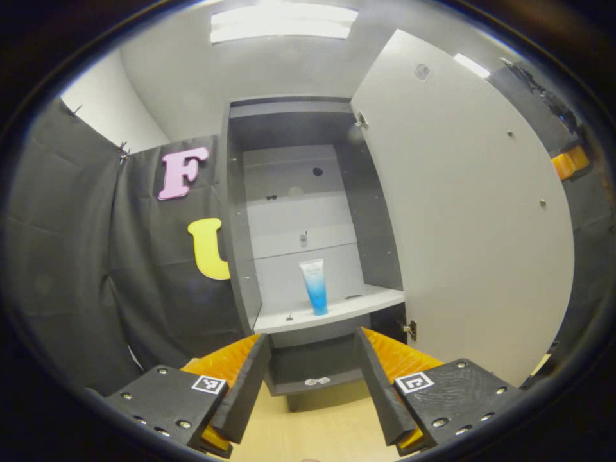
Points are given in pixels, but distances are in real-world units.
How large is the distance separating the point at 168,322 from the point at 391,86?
4.376 ft

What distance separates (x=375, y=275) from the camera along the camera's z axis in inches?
25.09

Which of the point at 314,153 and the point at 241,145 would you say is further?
the point at 314,153

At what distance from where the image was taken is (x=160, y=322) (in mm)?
733

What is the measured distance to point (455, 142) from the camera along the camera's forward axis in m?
0.236

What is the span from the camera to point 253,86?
176.1 cm

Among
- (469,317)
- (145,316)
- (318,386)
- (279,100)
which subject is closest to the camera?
(469,317)

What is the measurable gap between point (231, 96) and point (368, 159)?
2.328 metres

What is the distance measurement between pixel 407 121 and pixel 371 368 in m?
0.458

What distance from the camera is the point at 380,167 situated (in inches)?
18.81

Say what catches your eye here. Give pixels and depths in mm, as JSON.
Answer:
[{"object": "upright blue-and-white tube", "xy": [316, 285], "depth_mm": 452}]

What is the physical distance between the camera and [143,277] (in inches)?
29.93

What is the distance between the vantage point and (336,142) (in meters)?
0.790

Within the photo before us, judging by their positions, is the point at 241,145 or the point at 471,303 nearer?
the point at 471,303

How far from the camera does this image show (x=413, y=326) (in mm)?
393

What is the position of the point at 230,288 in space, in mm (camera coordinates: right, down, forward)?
(-360, 303, 871)

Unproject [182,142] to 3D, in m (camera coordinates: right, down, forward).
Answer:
(-0.817, -0.653, 1.034)

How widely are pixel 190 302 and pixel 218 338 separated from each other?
241 millimetres
